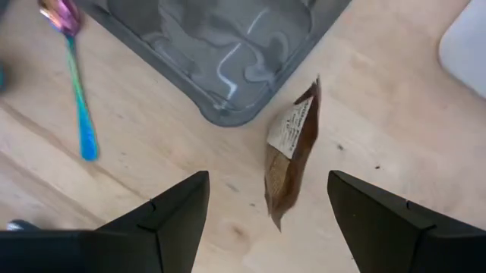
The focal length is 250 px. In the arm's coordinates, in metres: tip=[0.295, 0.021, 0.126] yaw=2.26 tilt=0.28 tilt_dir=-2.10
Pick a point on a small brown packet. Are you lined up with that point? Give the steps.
Small brown packet: at (290, 155)
Going straight down, the gripper lands at: (268, 157)
Offset right in the picture ≈ 0.013 m
Offset up in the picture ≈ 0.006 m
Picture right, in the arm's axes = (cos(yaw), sin(yaw)) = (cos(2.26), sin(2.26)) = (-0.636, 0.772)
Picture up, in the arm's axes = (-sin(yaw), cos(yaw)) = (-0.772, -0.636)
Move = offset right × picture right + offset up × picture up = 0.013 × (-0.636, 0.772) + 0.006 × (-0.772, -0.636) = (-0.013, 0.006) m
Target = tip + move = (0.295, 0.021) + (-0.013, 0.006) = (0.282, 0.027) m
Length of the move = √((-0.013)² + 0.006²) = 0.014 m
Lined up (within 0.02 m)? 0.014 < 0.02, so yes
